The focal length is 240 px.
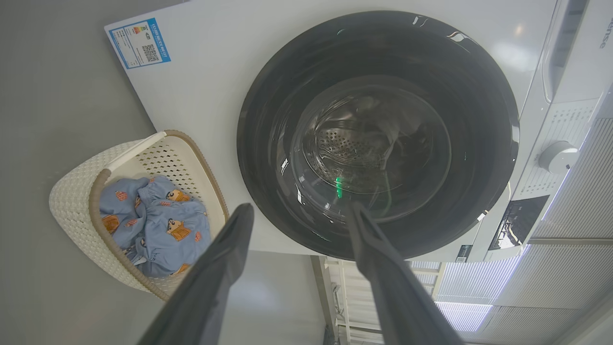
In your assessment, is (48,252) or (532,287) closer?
(48,252)

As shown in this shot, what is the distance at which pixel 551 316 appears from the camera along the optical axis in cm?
185.0

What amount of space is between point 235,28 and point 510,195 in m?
0.569

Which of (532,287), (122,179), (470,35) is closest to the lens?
(470,35)

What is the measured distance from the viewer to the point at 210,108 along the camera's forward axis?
44.0cm

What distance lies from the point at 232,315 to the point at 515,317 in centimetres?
247.6

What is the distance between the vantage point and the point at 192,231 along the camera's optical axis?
0.476m

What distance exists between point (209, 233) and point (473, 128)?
0.550 m

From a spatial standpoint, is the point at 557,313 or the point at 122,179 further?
the point at 557,313

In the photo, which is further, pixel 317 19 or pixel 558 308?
pixel 558 308

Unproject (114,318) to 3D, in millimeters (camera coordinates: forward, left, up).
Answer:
(422, 359, -286)

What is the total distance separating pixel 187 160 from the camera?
1.577 ft

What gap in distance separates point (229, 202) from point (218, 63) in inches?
12.95

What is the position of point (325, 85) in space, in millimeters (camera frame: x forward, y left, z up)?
(370, -32, 128)

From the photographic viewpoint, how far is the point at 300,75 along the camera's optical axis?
0.350m

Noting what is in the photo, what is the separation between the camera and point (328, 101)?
0.407 m

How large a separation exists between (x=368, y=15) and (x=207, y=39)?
0.249 meters

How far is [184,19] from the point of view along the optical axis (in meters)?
0.362

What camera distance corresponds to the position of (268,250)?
2.177 ft

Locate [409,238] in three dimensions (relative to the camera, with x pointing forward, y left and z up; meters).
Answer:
(0.478, -0.211, -0.148)

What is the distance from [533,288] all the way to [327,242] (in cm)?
220.3

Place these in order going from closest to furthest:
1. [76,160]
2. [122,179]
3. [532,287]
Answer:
[76,160], [122,179], [532,287]

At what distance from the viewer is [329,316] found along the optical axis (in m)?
1.887
